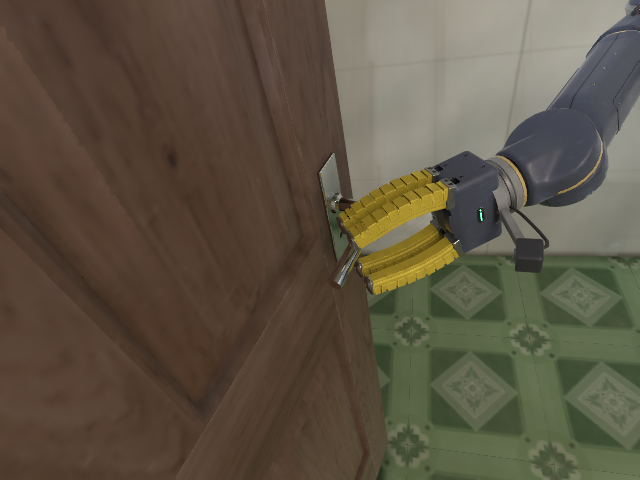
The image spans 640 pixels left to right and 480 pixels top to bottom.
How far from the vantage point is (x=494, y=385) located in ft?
4.305

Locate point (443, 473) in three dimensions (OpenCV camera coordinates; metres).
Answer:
(0.355, 0.671, 1.162)

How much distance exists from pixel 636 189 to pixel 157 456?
5.326ft

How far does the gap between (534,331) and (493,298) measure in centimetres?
18.1

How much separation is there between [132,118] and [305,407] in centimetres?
46.4

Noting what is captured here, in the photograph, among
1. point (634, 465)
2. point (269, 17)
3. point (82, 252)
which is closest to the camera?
point (82, 252)

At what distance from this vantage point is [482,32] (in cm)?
109.6

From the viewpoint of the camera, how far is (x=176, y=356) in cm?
31.0

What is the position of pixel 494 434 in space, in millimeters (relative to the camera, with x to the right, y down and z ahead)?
(523, 583, 1211)

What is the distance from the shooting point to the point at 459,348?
142.2 centimetres

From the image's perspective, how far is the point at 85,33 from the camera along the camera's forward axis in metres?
0.197

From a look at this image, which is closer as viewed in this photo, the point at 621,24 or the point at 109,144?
the point at 109,144

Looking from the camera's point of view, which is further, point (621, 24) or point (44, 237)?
point (621, 24)

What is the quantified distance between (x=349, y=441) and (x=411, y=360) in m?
0.656

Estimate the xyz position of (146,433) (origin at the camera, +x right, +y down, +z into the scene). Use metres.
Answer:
(-0.121, 0.135, 0.282)

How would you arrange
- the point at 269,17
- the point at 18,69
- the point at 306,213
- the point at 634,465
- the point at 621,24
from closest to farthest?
the point at 18,69 → the point at 269,17 → the point at 306,213 → the point at 621,24 → the point at 634,465

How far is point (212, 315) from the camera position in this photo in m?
0.331

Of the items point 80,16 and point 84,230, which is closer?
point 80,16

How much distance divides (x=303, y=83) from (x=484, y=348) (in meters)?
1.291

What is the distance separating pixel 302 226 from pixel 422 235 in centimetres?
13.7

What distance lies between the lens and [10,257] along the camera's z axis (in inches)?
7.18

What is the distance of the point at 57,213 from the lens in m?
0.208

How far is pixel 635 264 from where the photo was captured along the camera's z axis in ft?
5.057
